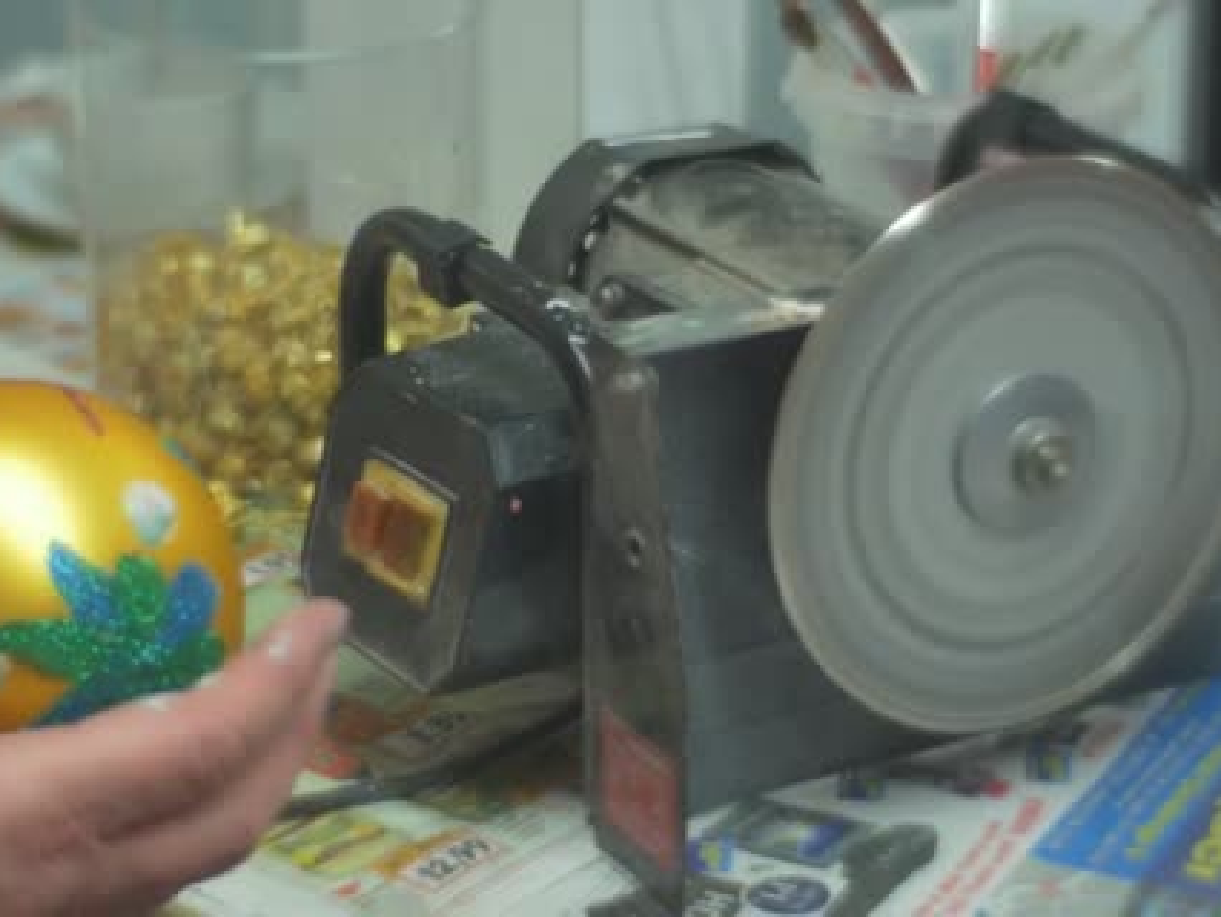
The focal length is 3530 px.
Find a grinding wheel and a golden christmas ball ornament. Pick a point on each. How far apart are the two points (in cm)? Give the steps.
Grinding wheel: pixel (1016, 445), depth ≈ 86.1 cm
Golden christmas ball ornament: pixel (38, 563), depth ≈ 78.7 cm
Gap in the image plane ≈ 22.8 cm
Depth gap = 86.1 - 78.7 = 7.4 cm
Straight-line distance = sqrt(gap in the image plane^2 + depth gap^2) = sqrt(22.8^2 + 7.4^2) = 24.0 cm
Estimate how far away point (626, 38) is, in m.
1.069
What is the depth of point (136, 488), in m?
0.807
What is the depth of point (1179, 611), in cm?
91.0
